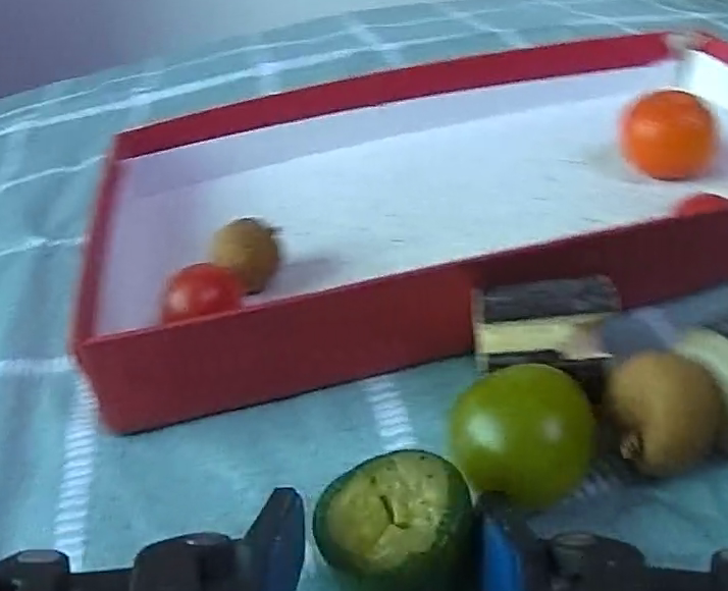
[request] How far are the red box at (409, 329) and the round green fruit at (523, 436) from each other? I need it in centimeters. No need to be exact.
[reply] Roughly 6 cm in a straight line.
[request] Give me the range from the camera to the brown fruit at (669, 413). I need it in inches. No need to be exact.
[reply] Close to 6 in.
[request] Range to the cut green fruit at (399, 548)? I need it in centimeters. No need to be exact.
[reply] Roughly 13 cm.
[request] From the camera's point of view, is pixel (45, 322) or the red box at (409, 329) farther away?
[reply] Pixel (45, 322) is the more distant one.
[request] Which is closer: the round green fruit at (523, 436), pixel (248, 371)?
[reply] The closer one is the round green fruit at (523, 436).
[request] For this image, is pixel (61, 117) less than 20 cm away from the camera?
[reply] no
